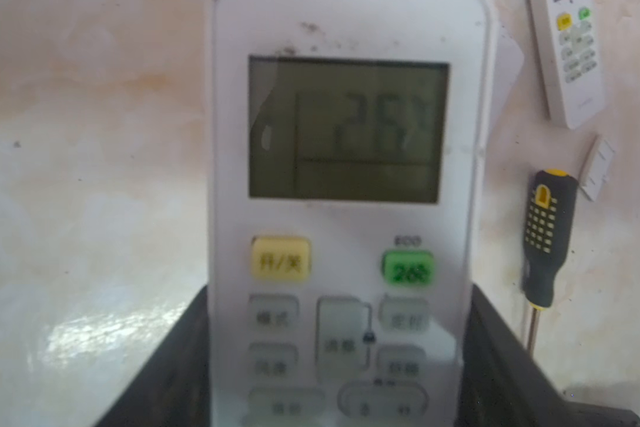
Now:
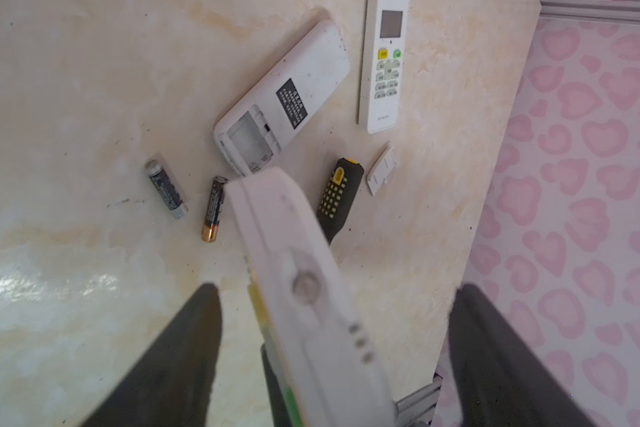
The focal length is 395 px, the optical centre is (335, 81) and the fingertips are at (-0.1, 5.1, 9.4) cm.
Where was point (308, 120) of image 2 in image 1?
[486, 141]
